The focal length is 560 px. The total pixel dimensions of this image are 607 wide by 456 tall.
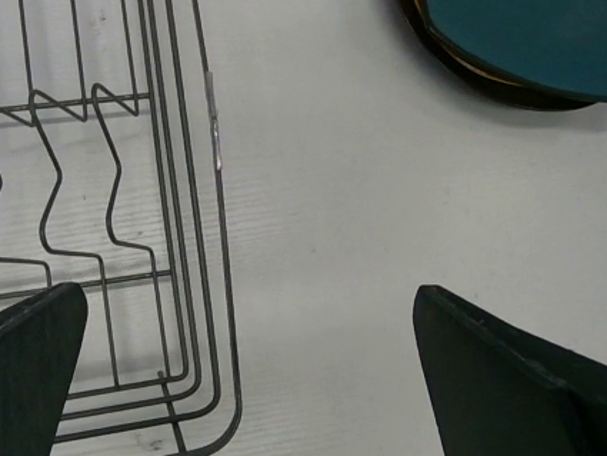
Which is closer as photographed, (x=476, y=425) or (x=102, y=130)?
(x=476, y=425)

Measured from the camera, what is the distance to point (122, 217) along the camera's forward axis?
34.3 centimetres

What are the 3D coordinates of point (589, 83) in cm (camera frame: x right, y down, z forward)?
(18.5, -9.4, 37.2)

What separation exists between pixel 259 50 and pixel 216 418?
241 millimetres

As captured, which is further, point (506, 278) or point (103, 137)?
point (506, 278)

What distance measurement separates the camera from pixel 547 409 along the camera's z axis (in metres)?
0.081

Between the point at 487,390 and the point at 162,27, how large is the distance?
33.2 centimetres

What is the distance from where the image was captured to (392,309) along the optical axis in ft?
1.228

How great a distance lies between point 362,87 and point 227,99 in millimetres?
94

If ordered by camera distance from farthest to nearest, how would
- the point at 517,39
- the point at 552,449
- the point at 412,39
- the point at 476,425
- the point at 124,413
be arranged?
1. the point at 412,39
2. the point at 517,39
3. the point at 124,413
4. the point at 476,425
5. the point at 552,449

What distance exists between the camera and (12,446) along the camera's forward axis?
0.345 ft

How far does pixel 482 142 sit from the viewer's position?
404 mm

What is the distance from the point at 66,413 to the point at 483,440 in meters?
0.286

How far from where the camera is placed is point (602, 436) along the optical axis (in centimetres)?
6.9

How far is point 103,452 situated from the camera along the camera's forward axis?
324 millimetres

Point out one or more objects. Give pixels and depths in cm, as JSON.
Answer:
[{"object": "brown-rimmed round plate", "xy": [462, 75], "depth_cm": 36.9}]

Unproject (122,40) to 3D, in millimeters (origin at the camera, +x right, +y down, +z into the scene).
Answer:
(-118, -122, 356)

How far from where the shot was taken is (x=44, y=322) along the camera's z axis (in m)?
0.121
